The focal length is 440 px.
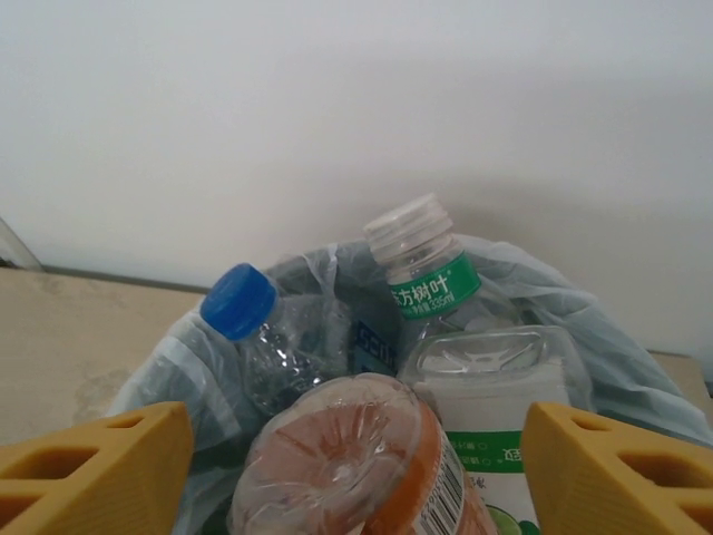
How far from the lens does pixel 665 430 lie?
170mm

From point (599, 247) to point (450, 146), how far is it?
0.172 m

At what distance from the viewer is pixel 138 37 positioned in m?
0.333

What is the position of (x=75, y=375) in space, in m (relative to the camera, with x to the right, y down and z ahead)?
(-0.312, 0.123, 0.487)

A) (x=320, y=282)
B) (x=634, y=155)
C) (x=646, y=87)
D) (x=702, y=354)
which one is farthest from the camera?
(x=702, y=354)

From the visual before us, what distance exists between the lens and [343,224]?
442 millimetres

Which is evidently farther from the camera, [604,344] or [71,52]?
[71,52]

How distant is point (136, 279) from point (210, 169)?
273 millimetres

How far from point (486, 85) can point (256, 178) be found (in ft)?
0.729

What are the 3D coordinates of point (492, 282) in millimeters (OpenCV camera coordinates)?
(69, 9, 219)

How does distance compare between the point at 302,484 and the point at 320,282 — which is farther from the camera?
the point at 320,282

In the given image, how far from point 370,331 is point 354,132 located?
0.197 m

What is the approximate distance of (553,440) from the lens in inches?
3.17

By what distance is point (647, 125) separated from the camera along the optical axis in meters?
0.303

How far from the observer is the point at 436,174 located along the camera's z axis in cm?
37.3

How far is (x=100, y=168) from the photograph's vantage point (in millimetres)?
456

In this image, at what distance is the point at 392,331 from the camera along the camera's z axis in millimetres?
227

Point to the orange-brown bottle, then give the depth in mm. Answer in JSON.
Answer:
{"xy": [351, 469], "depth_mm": 100}
